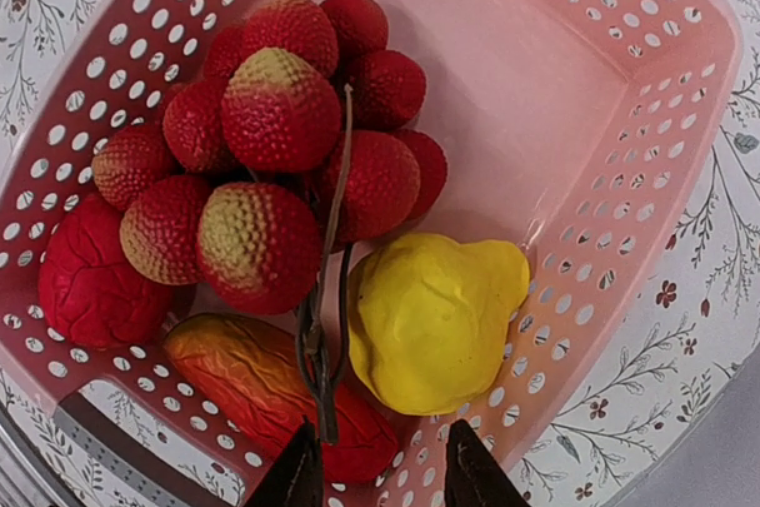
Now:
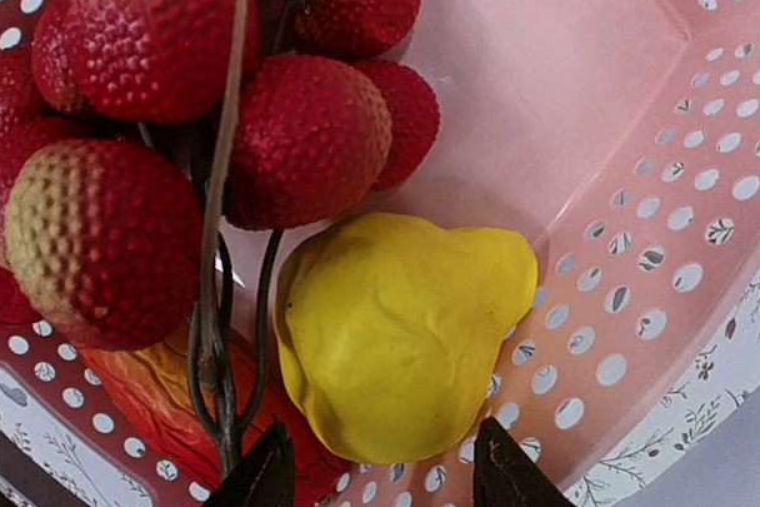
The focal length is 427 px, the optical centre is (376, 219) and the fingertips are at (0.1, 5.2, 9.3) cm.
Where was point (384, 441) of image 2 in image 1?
[433, 382]
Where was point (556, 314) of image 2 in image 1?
[545, 293]
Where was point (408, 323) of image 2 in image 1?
[444, 294]
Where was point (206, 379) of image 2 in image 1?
[312, 345]
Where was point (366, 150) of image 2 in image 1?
[409, 185]
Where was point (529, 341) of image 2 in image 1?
[528, 315]
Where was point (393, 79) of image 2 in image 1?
[414, 142]
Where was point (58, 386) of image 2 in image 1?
[158, 395]
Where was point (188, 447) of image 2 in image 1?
[279, 426]
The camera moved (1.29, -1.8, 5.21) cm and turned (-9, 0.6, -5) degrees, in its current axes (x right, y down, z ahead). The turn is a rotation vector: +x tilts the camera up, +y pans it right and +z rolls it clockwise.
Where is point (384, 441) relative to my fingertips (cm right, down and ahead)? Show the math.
Same point in image 1: (433, 382)
Lens distortion: noticeable, but triangulation still works here
Without the rotation = (433, 382) rotated by (9, -0.6, 5) degrees = (415, 313)
Shift in y = 313 - 441 = -128 px
Pixels from centre = 313 - 219 = 94 px
Depth = (focal length · move down - pixels from centre · move ahead) / shift = (427 · (-1.8) - 94 · 5.21) / (-128) = (-768.6 - 489.74) / (-128) = -1258.34 / (-128) = 9.8 cm
Right of the camera ≈ 0.2 cm
Down from the camera ≈ 5.6 cm
Offset = (right, down, depth) - fingertips = (0.2, 5.6, 9.8) - (0.1, 5.2, 9.3) = (0.1, 0.4, 0.5) cm
Would the fingertips close on that exact spot? yes
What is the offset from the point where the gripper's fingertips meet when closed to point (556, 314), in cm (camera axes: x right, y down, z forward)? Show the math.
Same point in image 1: (545, 293)
Lens distortion: noticeable, but triangulation still works here
Without the rotation = (545, 293) rotated by (9, -0.6, 5) degrees = (533, 239)
Shift in y = 239 - 314 = -75 px
Pixels from centre = 239 - 219 = 20 px
Depth = (focal length · move down - pixels from centre · move ahead) / shift = (427 · (-1.8) - 20 · 5.21) / (-75) = (-768.6 - 104.2) / (-75) = -872.8 / (-75) = 11.6 cm
Right of the camera ≈ 5.3 cm
Down from the camera ≈ 2.8 cm
Offset = (right, down, depth) - fingertips = (5.3, 2.8, 11.6) - (0.1, 5.2, 9.3) = (5.2, -2.4, 2.3) cm
Would the fingertips close on that exact spot? no
